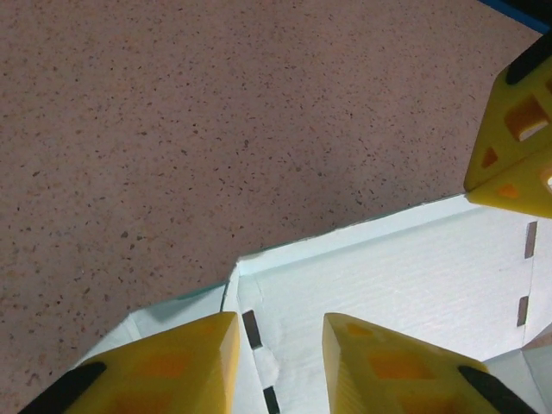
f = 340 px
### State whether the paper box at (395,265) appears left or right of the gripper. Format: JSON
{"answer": "right"}

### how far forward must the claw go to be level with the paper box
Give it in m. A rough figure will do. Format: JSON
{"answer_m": 0.06}

